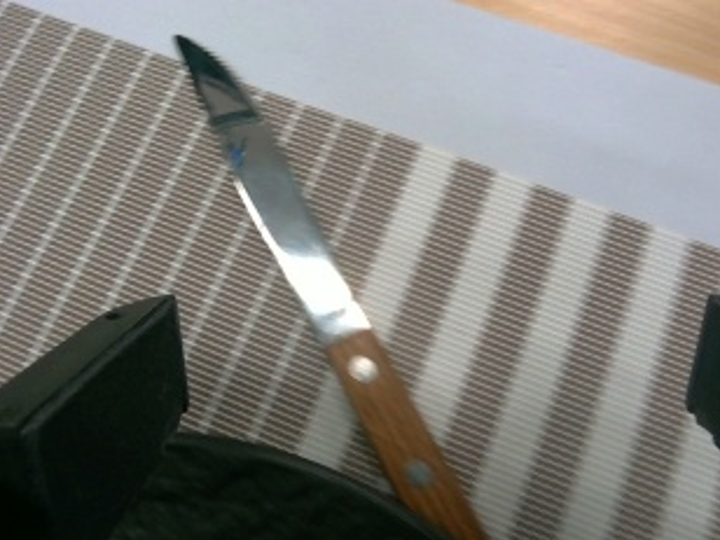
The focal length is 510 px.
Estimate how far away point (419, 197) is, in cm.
14.3
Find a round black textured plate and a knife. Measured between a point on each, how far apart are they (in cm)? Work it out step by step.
Round black textured plate: at (237, 501), depth: about 10.8 cm
Knife: at (424, 480), depth: about 12.3 cm
Gap in the image plane: about 4.1 cm
Depth gap = 12.3 - 10.8 = 1.5 cm
Straight-line distance = sqrt(gap in the image plane^2 + depth gap^2) = sqrt(4.1^2 + 1.5^2) = 4.4 cm
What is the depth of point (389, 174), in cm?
14.5
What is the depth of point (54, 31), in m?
0.157
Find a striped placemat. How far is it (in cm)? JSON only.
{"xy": [68, 216], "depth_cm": 14.4}
